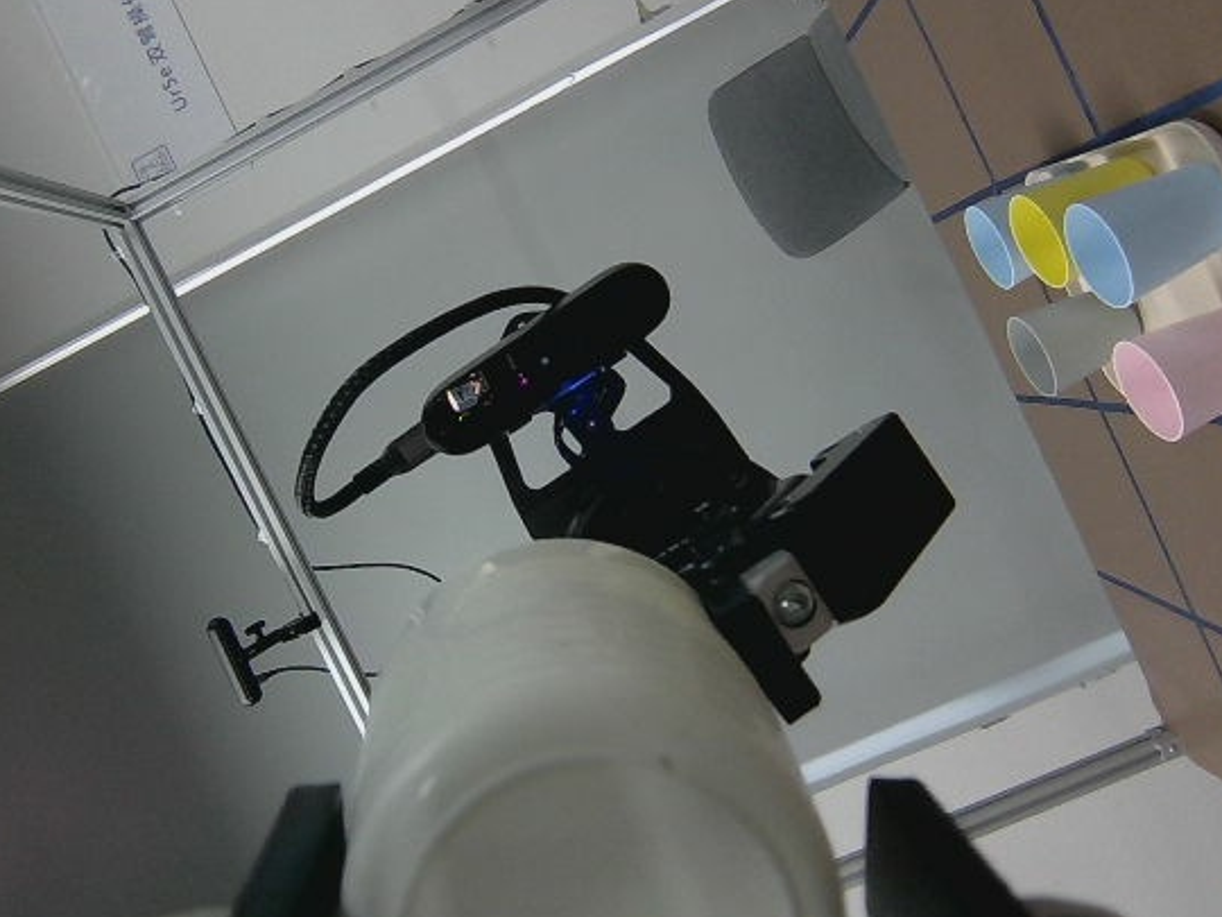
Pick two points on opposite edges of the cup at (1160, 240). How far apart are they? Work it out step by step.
Real span: about 6.2 cm
Endpoints: (1134, 187), (1177, 274)
Apparent span = sqrt((1177 - 1134)^2 + (274 - 187)^2) = 97 px
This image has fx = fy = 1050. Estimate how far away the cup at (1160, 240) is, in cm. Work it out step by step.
Distance = focal length * real span / apparent span = 1050 * 6.2 / 97 = 67.1 cm
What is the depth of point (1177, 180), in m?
0.67
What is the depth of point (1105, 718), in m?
2.22
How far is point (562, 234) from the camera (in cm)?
235.4
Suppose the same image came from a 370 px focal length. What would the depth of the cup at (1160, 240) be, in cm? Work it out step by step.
Distance = focal length * real span / apparent span = 370 * 6.2 / 97 = 23.6 cm
